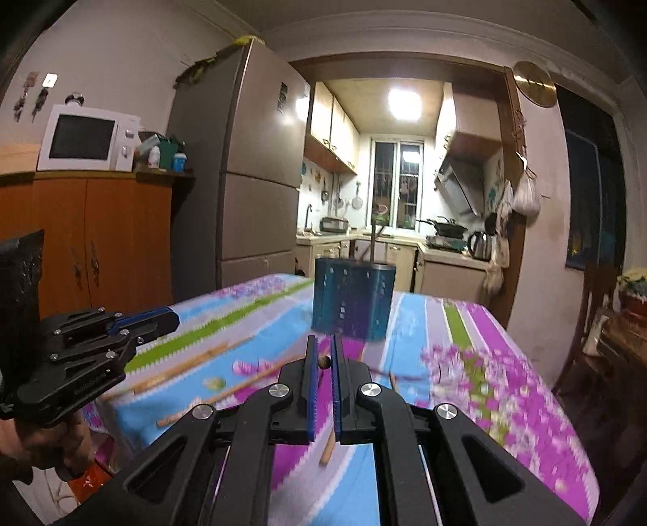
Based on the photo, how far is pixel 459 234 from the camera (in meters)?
1.95

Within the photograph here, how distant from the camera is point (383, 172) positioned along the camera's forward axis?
3350 mm

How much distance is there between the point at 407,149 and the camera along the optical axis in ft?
10.35

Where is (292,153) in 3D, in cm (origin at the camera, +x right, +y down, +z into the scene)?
(-15.7, -64.2, 119.9)

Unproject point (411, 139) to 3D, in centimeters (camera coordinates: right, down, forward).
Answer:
(127.4, -196.0, 304.0)

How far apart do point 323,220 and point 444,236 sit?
5.531 feet

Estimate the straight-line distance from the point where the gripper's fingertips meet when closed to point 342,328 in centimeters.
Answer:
32.8

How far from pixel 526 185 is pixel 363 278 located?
1.26m

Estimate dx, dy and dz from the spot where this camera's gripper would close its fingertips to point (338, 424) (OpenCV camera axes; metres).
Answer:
(0.004, 0.010, -0.061)

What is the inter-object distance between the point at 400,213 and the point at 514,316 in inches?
100.99

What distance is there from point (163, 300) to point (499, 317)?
71.16 inches

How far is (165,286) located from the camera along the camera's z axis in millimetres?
933

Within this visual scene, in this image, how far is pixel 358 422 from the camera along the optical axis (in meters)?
0.07

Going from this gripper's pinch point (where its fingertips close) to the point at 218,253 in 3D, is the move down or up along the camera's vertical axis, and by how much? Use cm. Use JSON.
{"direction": "up", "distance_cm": 12.3}

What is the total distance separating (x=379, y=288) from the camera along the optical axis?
418mm

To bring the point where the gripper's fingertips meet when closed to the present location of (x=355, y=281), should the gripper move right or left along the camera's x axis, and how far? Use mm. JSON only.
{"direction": "right", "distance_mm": 55}

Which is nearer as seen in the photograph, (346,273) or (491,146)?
(346,273)

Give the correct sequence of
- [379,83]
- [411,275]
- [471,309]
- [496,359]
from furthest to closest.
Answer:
[411,275] → [379,83] → [471,309] → [496,359]

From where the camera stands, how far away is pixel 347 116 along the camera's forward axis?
2.64m

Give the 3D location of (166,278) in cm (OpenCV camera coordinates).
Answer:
(-67.7, 1.2, 93.2)

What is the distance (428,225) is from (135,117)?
3.37 m

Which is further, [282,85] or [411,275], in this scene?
[411,275]

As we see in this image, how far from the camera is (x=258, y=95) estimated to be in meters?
0.85

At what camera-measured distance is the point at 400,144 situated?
317.2cm

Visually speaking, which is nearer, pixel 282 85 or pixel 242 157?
pixel 242 157

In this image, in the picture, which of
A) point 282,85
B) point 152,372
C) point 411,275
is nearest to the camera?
point 152,372

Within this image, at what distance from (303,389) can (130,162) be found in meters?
1.05
